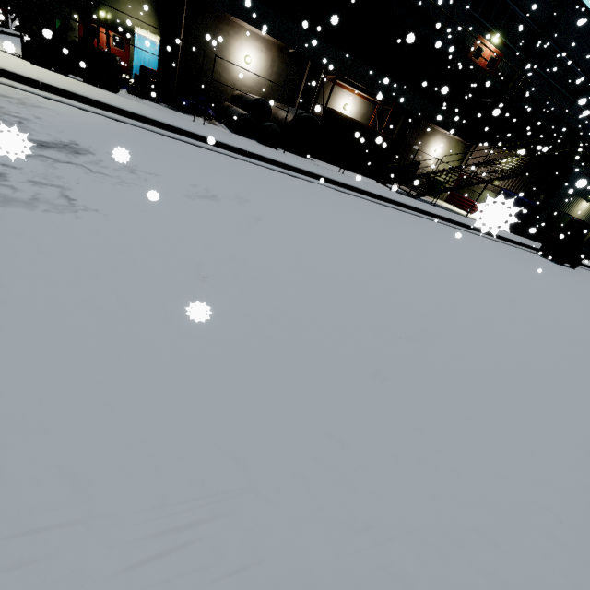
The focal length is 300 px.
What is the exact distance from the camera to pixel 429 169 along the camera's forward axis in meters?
25.0

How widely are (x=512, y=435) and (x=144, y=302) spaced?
3.04 m

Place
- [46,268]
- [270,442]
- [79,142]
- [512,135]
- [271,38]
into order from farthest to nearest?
[512,135]
[271,38]
[79,142]
[46,268]
[270,442]

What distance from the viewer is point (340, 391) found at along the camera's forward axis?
2.11 metres

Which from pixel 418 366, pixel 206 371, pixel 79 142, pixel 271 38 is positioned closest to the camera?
pixel 206 371

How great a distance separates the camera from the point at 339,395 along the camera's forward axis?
6.78ft

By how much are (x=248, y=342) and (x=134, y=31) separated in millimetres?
28004

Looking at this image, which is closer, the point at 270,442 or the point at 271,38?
the point at 270,442

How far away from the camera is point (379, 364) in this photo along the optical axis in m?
2.54

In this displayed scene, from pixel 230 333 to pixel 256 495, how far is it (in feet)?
3.67

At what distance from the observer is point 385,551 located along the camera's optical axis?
134 centimetres

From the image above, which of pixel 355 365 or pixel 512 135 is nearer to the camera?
pixel 355 365

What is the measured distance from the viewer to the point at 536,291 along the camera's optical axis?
7.62m

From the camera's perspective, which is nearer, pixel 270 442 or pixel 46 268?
pixel 270 442

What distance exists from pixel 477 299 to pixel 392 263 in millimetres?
1641

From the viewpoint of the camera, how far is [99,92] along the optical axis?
27.8 feet

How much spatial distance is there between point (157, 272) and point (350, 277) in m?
2.41

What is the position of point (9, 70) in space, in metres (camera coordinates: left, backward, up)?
(6.34, -6.55, 4.99)

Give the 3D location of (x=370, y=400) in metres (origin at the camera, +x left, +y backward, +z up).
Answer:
(-0.55, -2.14, -0.77)

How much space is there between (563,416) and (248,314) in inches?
126

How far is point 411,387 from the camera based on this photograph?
7.95 ft

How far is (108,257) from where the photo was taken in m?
2.48

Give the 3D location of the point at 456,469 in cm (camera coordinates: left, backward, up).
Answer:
(-103, -187, -111)
